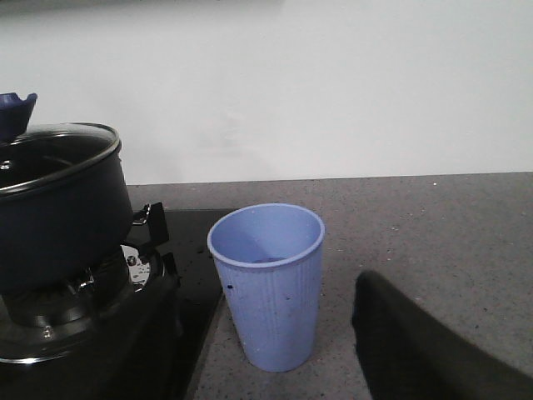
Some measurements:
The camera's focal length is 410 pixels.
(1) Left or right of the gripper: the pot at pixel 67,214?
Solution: left
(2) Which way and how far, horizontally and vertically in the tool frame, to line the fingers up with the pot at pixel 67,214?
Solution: left 14.6 cm, down 5.0 cm
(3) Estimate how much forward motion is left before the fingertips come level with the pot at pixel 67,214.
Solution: 17.9 cm
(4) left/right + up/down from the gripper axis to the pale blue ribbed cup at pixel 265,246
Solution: left 0.2 cm, down 8.8 cm
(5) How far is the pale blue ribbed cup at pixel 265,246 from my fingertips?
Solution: 21.6 cm
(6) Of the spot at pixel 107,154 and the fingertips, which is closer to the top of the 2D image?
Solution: the spot at pixel 107,154
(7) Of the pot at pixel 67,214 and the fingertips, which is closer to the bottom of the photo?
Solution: the fingertips
